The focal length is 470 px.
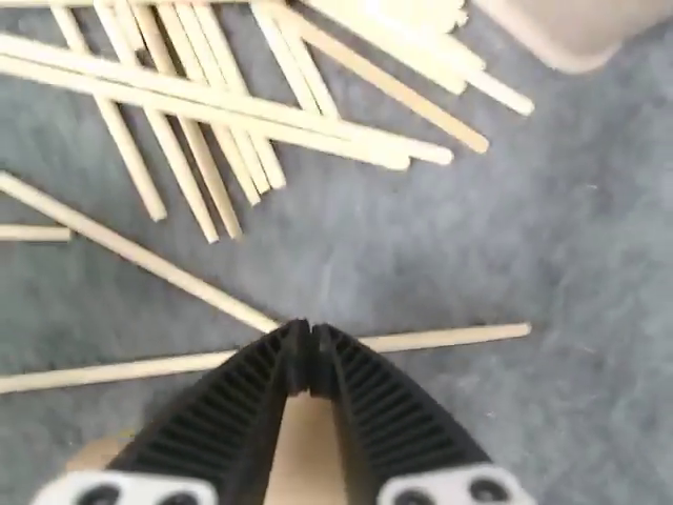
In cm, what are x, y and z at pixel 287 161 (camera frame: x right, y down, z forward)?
(-2.2, -3.4, 17.4)

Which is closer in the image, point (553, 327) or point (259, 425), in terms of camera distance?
point (259, 425)

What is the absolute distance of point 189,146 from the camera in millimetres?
169

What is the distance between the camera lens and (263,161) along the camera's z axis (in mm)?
167

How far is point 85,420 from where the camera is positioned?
0.174 metres

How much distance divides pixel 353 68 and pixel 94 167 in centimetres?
9.9

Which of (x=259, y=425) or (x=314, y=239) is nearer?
(x=259, y=425)

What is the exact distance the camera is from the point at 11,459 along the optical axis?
17.3cm

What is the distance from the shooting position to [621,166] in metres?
0.185

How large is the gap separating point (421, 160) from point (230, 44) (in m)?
0.080

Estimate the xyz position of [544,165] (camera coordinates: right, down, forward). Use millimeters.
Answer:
(75, -34, 183)

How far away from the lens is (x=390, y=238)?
0.178 meters

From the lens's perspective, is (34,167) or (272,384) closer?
(272,384)

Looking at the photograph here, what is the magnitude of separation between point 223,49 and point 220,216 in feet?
0.188

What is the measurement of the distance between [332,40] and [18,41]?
0.346 ft

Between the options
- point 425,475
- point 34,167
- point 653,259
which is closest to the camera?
point 425,475

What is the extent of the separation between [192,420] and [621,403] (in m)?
0.176

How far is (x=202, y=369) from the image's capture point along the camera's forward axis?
174mm

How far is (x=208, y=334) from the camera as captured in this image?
0.175m

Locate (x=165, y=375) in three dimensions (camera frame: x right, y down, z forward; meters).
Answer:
(-0.067, 0.045, 0.175)

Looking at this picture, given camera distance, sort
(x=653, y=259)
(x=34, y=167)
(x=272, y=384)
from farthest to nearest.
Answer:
(x=653, y=259) → (x=34, y=167) → (x=272, y=384)

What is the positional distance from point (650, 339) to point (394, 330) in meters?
0.102

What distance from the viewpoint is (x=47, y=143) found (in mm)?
167
